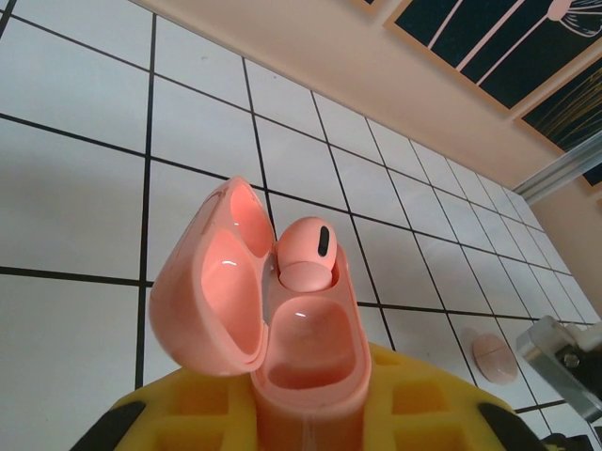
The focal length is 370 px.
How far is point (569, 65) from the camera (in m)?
0.591
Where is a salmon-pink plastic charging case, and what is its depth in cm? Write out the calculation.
Pixel: (218, 293)
Edges: (184, 231), (362, 407)
Apparent size = √((362 − 184)² + (407 − 231)²) = 250 px
True size ≈ 4.4 cm
Distance from the camera = focal length × true size ÷ apparent size = 370 × 4.4 ÷ 250 = 6.5 cm
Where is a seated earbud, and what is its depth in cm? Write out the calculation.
Pixel: (306, 248)
Edges: (277, 254), (335, 254)
Apparent size = 335 − 277 = 58 px
True size ≈ 1.4 cm
Distance from the camera = focal length × true size ÷ apparent size = 370 × 1.4 ÷ 58 = 8.9 cm
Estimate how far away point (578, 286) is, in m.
0.699
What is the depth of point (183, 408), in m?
0.067
